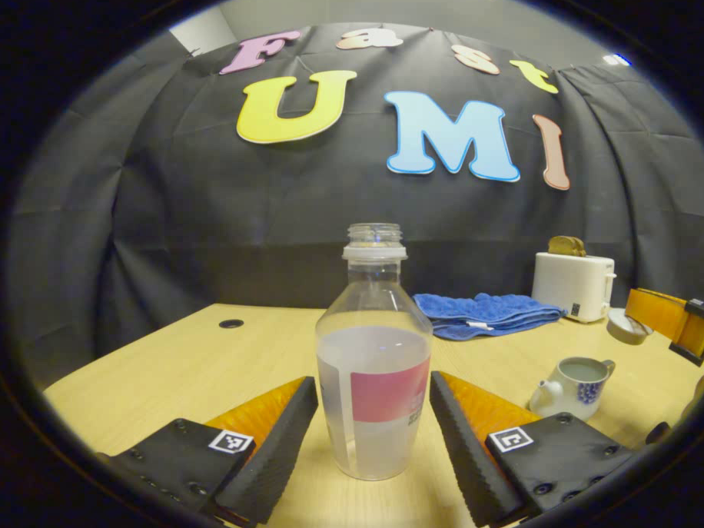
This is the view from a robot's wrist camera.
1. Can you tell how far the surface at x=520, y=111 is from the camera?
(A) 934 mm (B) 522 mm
(B) 522 mm
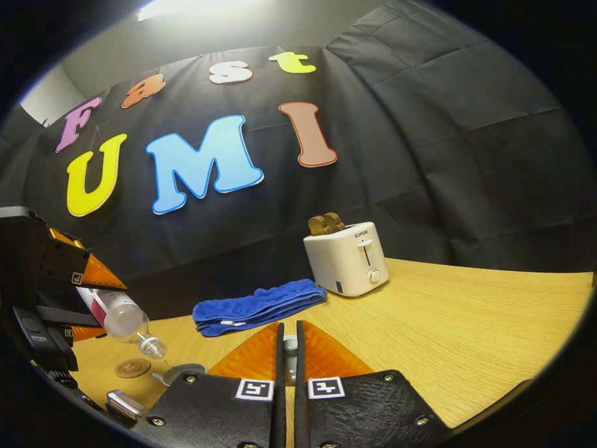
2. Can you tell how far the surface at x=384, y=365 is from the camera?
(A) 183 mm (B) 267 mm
(A) 183 mm
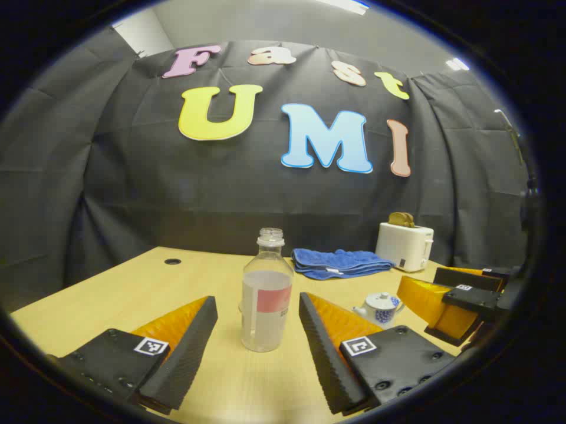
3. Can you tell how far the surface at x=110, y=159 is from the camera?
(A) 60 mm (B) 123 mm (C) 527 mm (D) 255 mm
(C) 527 mm
